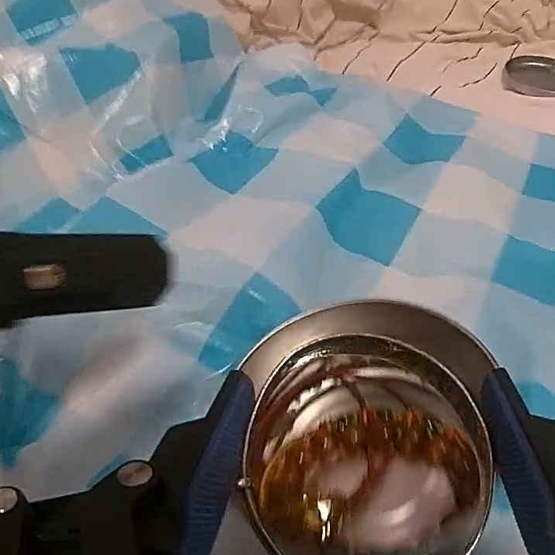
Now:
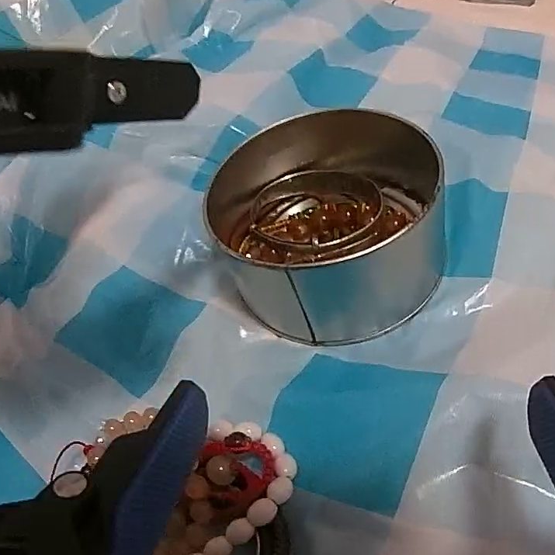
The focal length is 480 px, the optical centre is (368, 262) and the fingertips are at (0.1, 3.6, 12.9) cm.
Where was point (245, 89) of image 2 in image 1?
[266, 229]
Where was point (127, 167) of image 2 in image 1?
[127, 323]
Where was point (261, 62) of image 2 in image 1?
[285, 185]
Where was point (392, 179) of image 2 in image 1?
[438, 378]
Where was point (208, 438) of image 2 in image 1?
out of view
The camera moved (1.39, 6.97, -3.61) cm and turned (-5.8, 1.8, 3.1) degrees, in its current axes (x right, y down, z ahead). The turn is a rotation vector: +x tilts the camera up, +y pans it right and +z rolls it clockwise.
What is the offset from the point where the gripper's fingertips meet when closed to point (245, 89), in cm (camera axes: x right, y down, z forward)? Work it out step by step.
Same point in image 1: (266, 229)
Lens distortion: too large to triangulate
Depth ≈ 27.7 cm
Right of the camera ≈ -7.6 cm
Down from the camera ≈ -10.8 cm
From the fingertips = (right, down, depth) - fingertips = (-7.6, -10.8, 27.7) - (0.1, 3.6, 12.9) = (-7.7, -14.4, 14.8) cm
Between the fingers? no
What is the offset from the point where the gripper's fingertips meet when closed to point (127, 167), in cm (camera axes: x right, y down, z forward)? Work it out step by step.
Same point in image 1: (127, 323)
Lens distortion: too large to triangulate
Depth ≈ 24.3 cm
Right of the camera ≈ -13.6 cm
Down from the camera ≈ -5.4 cm
From the fingertips = (right, down, depth) - fingertips = (-13.6, -5.4, 24.3) - (0.1, 3.6, 12.9) = (-13.7, -9.0, 11.4) cm
Between the fingers? no
